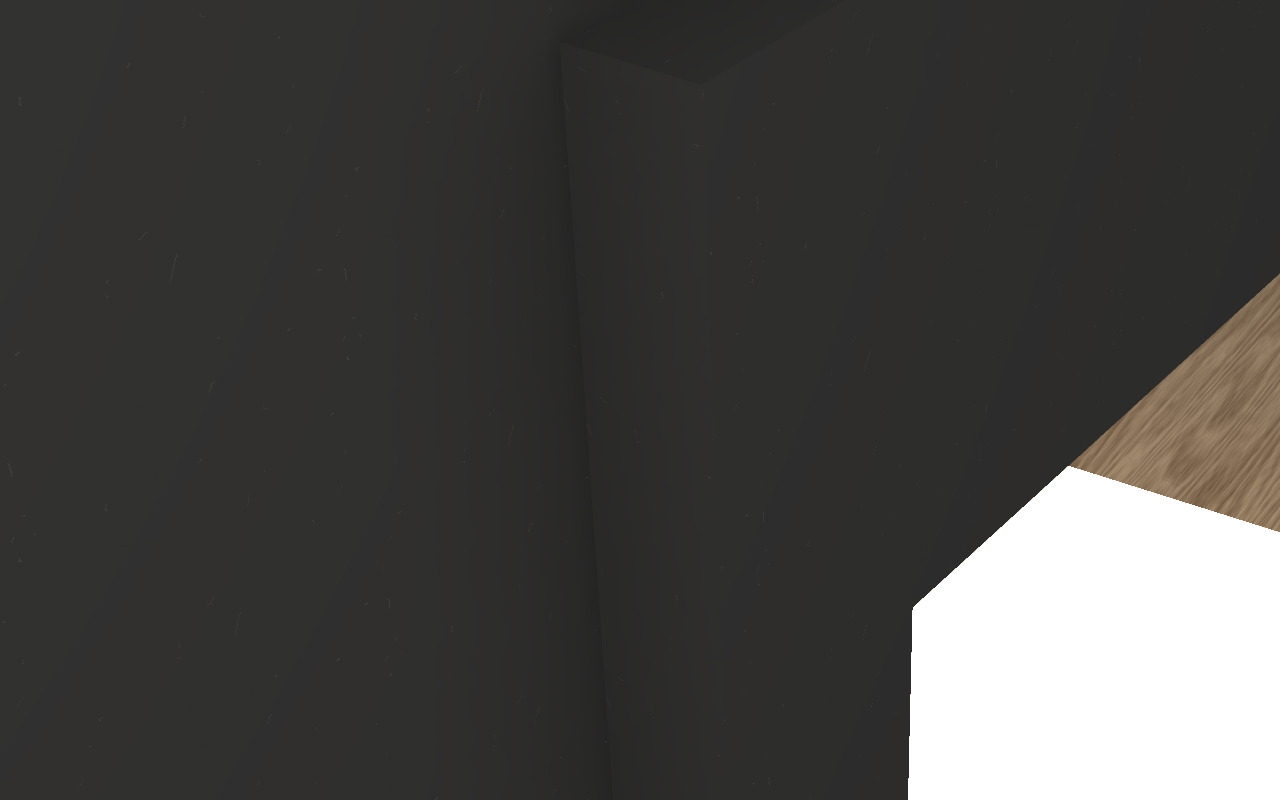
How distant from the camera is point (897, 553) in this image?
40.0cm

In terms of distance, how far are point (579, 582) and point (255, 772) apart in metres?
0.07

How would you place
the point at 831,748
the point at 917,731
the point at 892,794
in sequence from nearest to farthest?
1. the point at 831,748
2. the point at 892,794
3. the point at 917,731

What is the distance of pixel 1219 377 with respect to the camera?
87.22 inches

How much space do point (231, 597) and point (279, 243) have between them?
0.05 metres

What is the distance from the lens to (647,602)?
369mm

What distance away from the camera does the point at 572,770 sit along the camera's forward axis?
0.39 metres

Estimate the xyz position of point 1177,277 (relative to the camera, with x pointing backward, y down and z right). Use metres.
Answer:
(-0.527, -0.028, 0.122)

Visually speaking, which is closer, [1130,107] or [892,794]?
[892,794]

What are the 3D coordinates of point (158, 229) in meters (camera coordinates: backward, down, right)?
(-0.277, -0.020, -0.058)

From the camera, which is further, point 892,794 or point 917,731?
point 917,731

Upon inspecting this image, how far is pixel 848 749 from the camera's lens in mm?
410

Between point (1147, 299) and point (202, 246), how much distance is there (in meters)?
0.29

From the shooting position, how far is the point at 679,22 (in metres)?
0.33

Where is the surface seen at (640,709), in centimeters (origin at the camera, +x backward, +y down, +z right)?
(-38.3, 5.1, 0.0)

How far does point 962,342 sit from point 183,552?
0.20 metres

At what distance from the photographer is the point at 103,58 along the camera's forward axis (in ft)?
0.86

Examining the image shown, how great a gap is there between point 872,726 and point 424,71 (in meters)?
0.17

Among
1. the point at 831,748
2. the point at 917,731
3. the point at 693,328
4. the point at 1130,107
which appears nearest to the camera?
the point at 693,328

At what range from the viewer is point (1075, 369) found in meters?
0.50

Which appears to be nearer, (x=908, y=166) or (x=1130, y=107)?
(x=908, y=166)

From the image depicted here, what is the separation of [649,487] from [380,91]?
0.277ft

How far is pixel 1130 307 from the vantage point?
51.2cm
